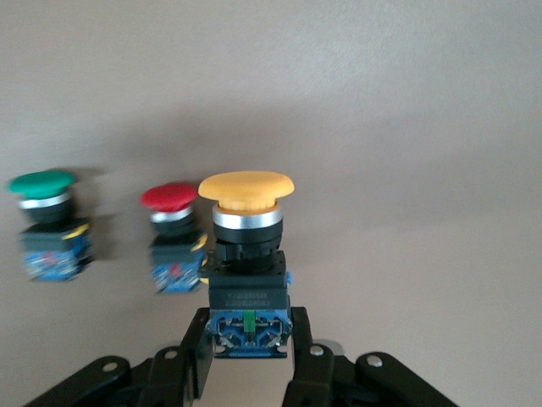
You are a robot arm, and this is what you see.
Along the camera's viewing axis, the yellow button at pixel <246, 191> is 5 inches out.
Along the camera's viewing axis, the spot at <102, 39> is 9 inches out.
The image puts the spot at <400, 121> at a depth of 9 inches.
